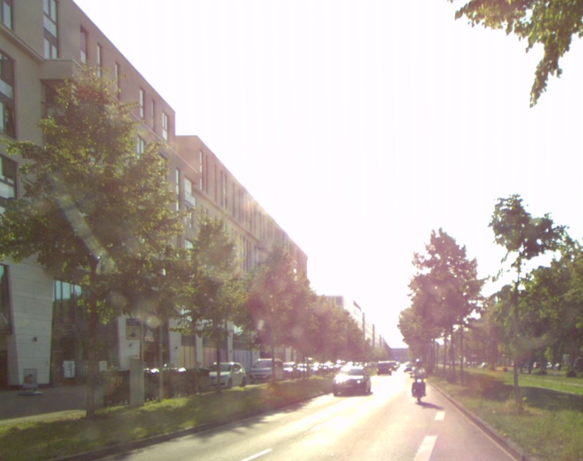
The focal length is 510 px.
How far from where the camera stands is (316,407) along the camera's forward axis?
1944 centimetres

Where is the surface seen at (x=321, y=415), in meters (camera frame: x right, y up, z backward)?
(1.01, -6.06, -16.45)

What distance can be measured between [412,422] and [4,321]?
25.7 meters

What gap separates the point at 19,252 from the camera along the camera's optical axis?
14619 mm

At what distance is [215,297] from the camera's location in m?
24.1

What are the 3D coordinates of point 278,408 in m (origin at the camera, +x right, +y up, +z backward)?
(-0.46, -6.46, -18.41)

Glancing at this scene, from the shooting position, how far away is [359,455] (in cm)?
878

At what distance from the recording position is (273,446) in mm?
10452

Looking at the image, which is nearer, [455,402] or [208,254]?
[455,402]

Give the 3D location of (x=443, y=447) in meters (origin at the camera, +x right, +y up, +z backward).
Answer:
(2.95, -4.12, -8.95)

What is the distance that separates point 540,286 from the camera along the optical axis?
40.3 feet

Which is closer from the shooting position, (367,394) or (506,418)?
(506,418)

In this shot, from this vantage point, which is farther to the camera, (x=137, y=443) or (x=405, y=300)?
(x=405, y=300)

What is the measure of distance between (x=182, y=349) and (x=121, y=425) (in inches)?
1509

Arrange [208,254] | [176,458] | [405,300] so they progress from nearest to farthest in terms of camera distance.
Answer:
[176,458]
[208,254]
[405,300]

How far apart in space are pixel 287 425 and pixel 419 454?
250 inches

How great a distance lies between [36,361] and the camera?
108 ft

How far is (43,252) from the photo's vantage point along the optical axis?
14625mm

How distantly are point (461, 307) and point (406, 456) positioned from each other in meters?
24.3

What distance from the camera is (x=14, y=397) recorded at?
2614 centimetres

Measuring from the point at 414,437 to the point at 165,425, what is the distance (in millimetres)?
7419

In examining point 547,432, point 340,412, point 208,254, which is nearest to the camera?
point 547,432

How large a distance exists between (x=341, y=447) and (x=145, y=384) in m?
12.9
